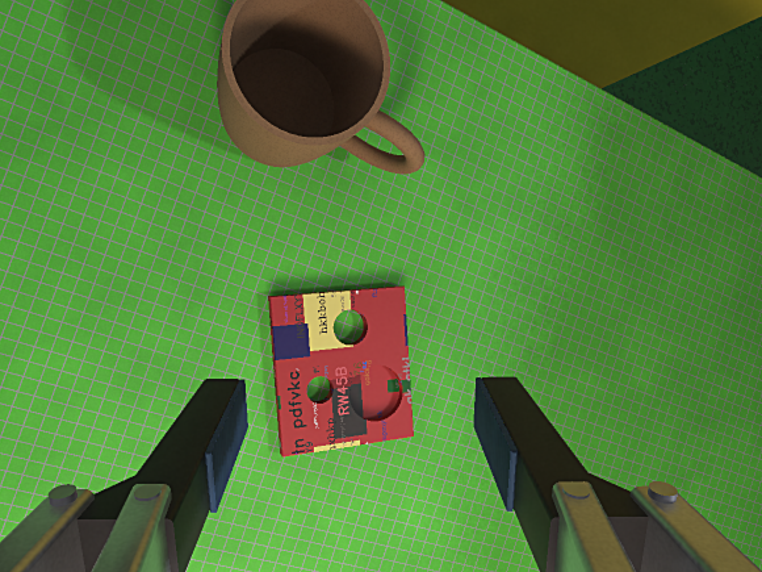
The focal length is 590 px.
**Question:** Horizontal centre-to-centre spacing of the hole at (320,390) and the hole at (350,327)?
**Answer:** approximately 4.0 centimetres

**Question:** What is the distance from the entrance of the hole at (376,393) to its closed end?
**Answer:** approximately 0.6 centimetres

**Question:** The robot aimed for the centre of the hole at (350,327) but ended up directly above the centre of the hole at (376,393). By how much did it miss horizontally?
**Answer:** approximately 4.3 centimetres

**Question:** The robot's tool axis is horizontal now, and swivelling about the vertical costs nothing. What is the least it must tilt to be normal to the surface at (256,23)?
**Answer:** approximately 3°

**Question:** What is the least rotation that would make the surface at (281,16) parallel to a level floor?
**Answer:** approximately 87°

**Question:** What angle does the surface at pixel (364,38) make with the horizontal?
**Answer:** approximately 89°

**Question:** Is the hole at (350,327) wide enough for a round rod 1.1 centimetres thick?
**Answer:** yes

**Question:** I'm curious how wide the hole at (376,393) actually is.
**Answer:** approximately 3.4 centimetres

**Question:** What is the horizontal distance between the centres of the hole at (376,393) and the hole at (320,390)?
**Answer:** approximately 3.5 centimetres

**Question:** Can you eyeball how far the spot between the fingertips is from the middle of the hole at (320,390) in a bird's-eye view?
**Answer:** approximately 4.4 centimetres

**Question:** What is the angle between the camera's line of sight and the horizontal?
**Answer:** approximately 71°

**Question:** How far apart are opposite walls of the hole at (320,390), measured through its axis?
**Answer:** approximately 1.6 centimetres

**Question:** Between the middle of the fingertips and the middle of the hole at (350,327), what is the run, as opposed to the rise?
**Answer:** approximately 5.1 centimetres

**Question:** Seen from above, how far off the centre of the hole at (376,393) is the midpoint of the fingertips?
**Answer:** approximately 7.4 centimetres

